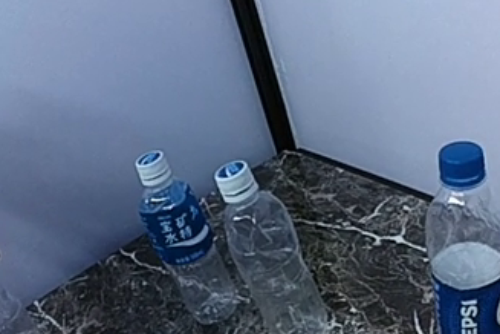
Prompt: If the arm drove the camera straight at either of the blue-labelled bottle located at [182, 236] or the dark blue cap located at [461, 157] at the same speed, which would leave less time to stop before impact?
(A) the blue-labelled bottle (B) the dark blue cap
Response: (B) the dark blue cap

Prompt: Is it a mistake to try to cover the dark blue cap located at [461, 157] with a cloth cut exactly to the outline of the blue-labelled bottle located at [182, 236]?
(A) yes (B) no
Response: (B) no

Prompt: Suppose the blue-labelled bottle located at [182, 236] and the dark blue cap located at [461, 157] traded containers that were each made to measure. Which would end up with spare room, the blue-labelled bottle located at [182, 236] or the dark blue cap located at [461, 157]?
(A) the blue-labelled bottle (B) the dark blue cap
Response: (B) the dark blue cap

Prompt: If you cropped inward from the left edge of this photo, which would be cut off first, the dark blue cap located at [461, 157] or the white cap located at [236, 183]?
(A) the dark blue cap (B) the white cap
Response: (B) the white cap

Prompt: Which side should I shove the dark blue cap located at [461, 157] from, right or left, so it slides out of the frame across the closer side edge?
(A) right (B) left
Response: (B) left

